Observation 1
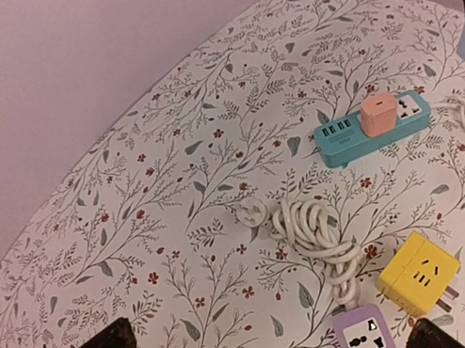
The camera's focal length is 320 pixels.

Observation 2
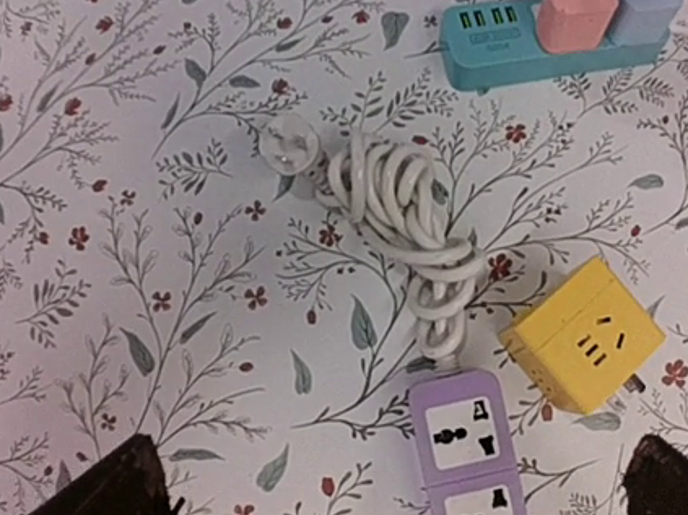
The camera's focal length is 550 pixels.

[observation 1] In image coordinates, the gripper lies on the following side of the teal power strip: left.
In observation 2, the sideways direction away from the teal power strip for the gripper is left.
